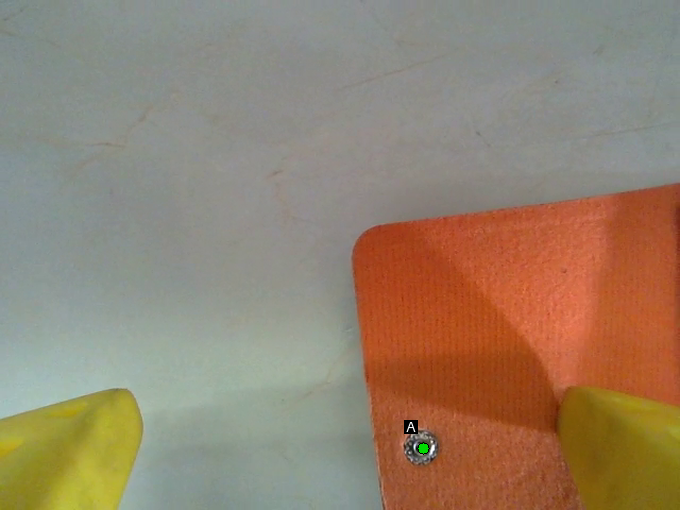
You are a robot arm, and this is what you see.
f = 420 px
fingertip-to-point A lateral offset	right by 1.7 centimeters
